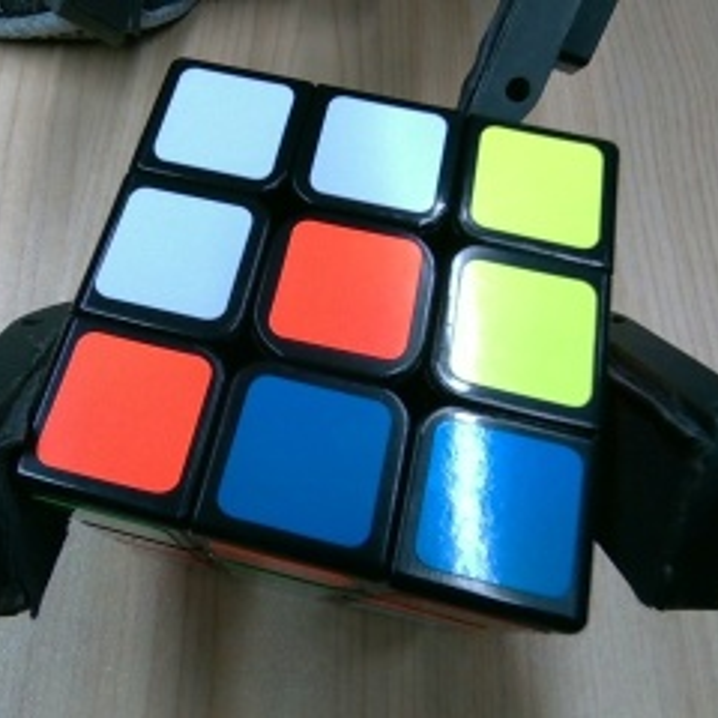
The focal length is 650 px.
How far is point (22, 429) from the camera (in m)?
0.062
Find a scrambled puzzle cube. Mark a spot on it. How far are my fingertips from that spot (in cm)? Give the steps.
Where the fingertips would meet: pixel (330, 370), depth ≈ 11.2 cm
Scrambled puzzle cube: pixel (321, 408), depth ≈ 6.0 cm
Ahead = object depth − fingertip depth = 6.0 − 11.2 = -5.2 cm
Right of the fingertips ≈ -0.5 cm
Down from the fingertips ≈ 0.3 cm
Straight-line distance = √(ahead² + right² + down²) = √((-5.2)² + (-0.5)² + 0.3²) = 5.2 cm
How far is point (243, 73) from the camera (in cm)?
7.5
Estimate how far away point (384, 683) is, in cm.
10.5
